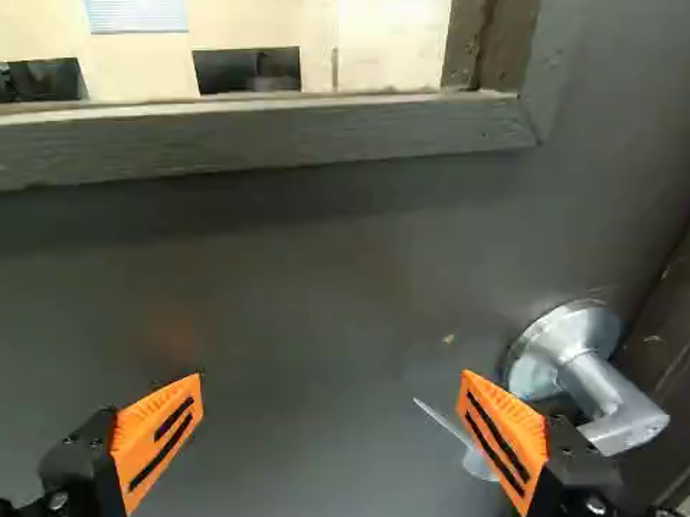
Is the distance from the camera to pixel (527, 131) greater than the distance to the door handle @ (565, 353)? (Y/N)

N

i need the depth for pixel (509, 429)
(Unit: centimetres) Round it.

13 centimetres

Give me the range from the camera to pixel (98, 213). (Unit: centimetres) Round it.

13 centimetres

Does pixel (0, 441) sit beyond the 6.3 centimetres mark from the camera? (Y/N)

Y

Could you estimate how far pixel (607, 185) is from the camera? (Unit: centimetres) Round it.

20 centimetres

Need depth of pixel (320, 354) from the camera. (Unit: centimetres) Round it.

19 centimetres

